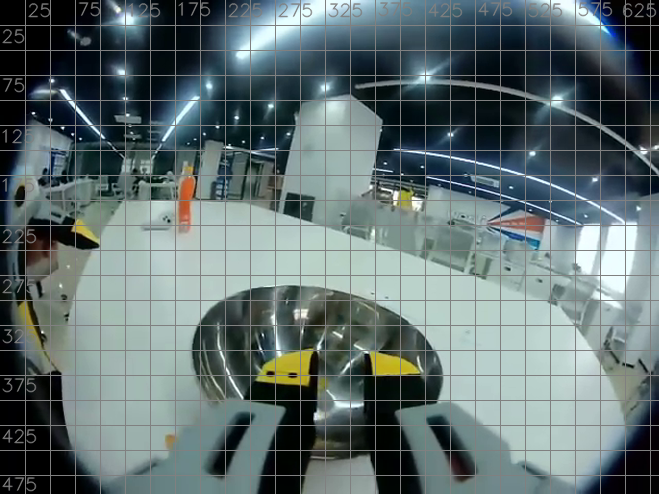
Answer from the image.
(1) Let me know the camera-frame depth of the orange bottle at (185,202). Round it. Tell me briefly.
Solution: The camera is 60 cm from the orange bottle at (185,202).
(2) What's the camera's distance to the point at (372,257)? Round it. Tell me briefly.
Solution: Looks like 82 cm.
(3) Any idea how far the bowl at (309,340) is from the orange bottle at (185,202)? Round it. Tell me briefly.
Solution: Looks like 68 cm.
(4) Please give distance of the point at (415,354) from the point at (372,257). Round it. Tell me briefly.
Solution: It's about 66 cm.
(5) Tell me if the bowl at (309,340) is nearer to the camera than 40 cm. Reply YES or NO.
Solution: YES
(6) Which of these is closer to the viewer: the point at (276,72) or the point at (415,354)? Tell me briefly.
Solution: The point at (415,354) sits closer.
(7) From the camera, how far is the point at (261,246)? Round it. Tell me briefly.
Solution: Its depth is about 68 cm.
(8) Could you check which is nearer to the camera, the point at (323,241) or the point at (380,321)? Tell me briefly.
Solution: That's the point at (380,321).
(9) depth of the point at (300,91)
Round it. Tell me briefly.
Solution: Around 299 cm.
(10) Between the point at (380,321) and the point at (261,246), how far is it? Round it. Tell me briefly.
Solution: roughly 56 cm
